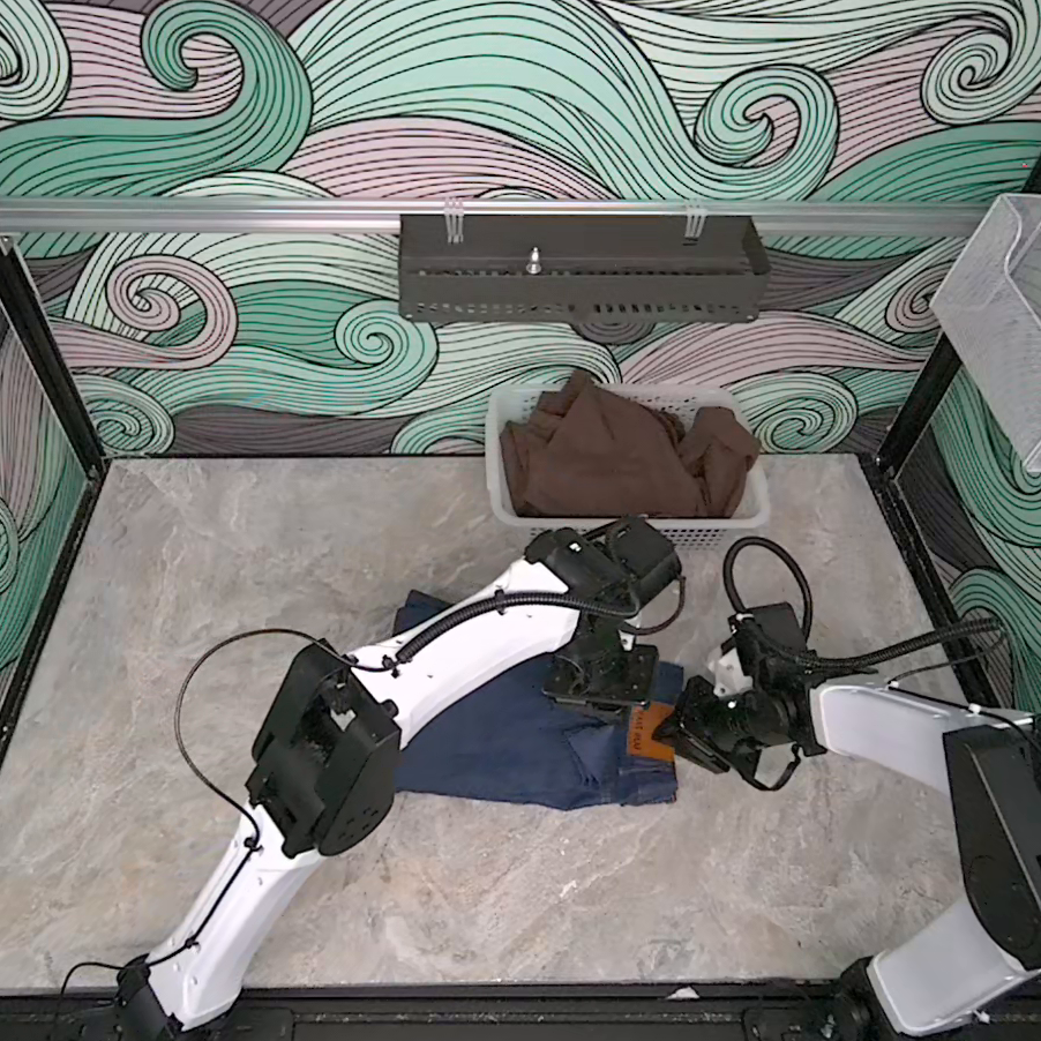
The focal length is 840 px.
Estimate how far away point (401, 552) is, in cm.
114.0
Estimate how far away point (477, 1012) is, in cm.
78.0
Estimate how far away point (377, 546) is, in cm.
114.6
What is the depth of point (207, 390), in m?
1.190
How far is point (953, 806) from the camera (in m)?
0.507
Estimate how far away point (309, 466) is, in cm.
125.0
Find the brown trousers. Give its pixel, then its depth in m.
(586, 448), 1.135 m
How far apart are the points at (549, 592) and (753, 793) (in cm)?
45.0
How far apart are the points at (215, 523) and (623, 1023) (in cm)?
78.1
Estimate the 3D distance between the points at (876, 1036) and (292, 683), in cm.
53.5
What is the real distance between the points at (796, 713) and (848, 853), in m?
0.279
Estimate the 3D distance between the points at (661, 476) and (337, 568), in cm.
45.0
